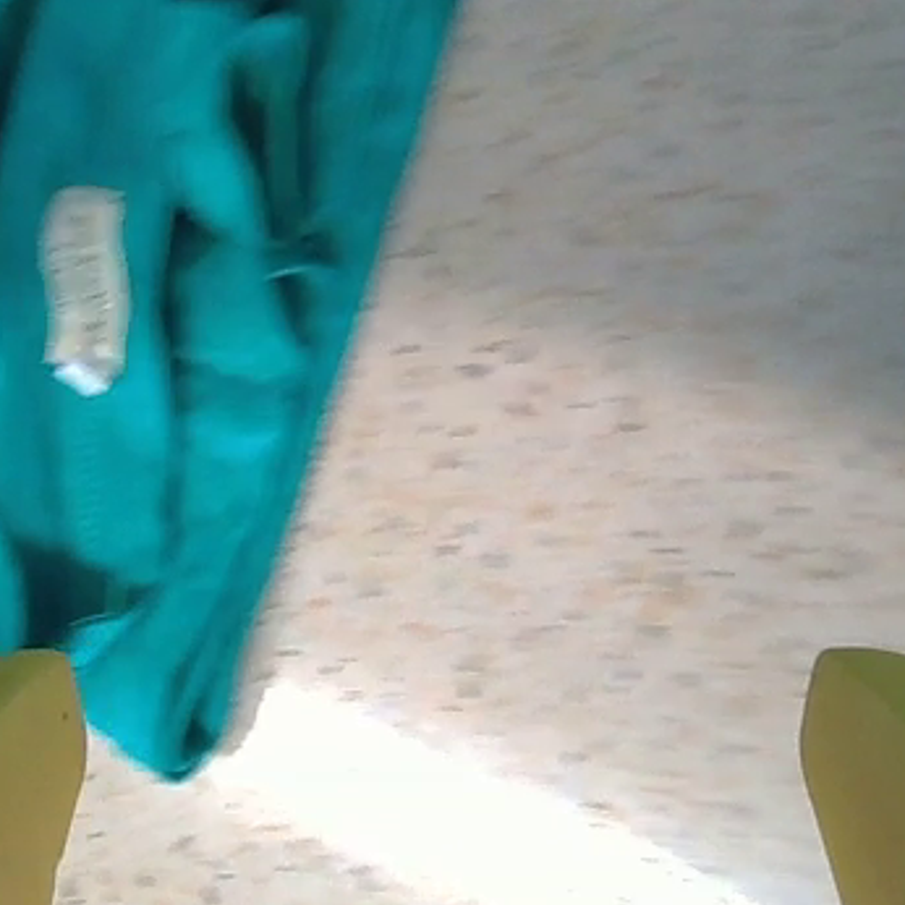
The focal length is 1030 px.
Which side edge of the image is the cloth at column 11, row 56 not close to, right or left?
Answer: Right
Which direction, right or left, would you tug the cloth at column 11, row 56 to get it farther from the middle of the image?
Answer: Left
